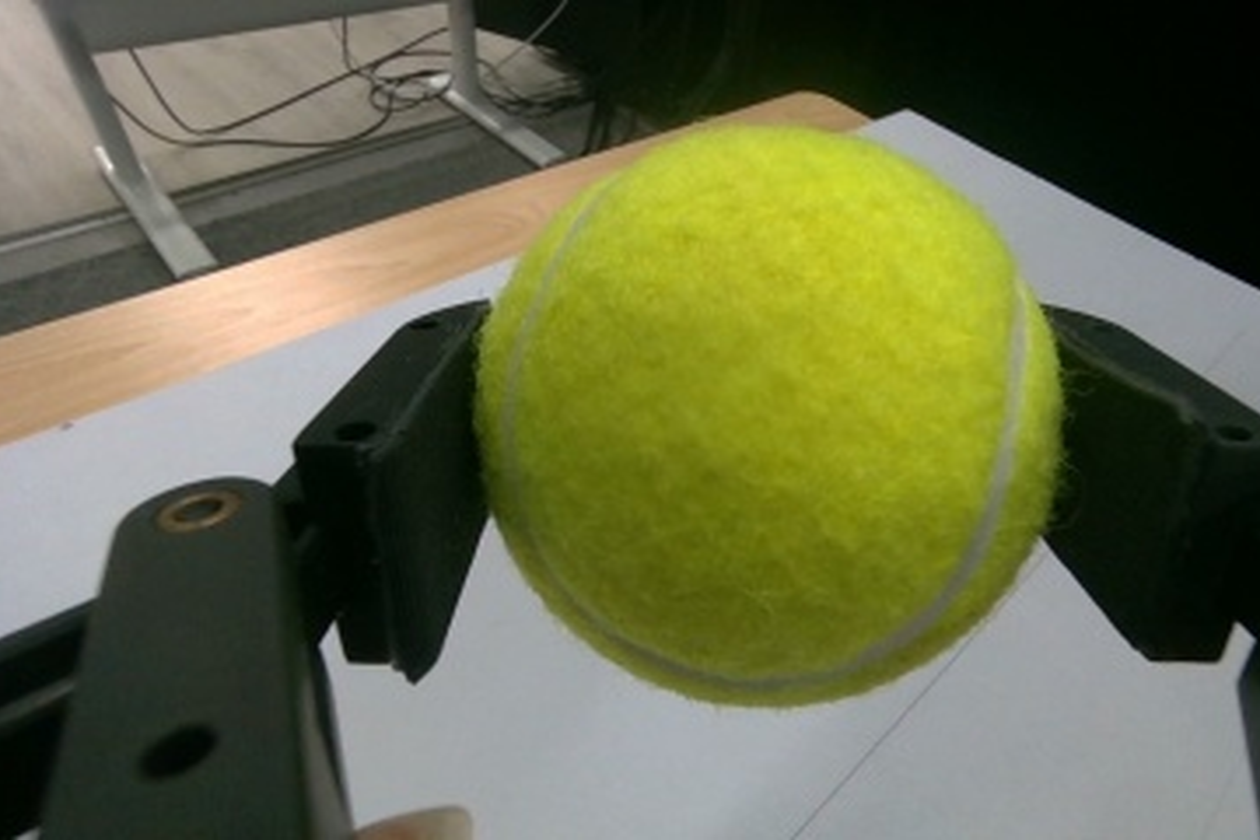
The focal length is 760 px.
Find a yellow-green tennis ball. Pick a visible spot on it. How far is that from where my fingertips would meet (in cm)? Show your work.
Where the fingertips would meet: at (736, 387), depth ≈ 10.8 cm
Yellow-green tennis ball: at (768, 376), depth ≈ 7.6 cm
Ahead = object depth - fingertip depth = 7.6 - 10.8 = -3.2 cm
Right of the fingertips ≈ 0.2 cm
Down from the fingertips ≈ 0.0 cm
Total distance = sqrt(ahead^2 + right^2 + down^2) = sqrt((-3.2)^2 + 0.2^2 + 0.0^2) = 3.2 cm
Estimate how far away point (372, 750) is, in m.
0.235
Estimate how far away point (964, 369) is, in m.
0.078
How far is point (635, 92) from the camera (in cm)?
210.4
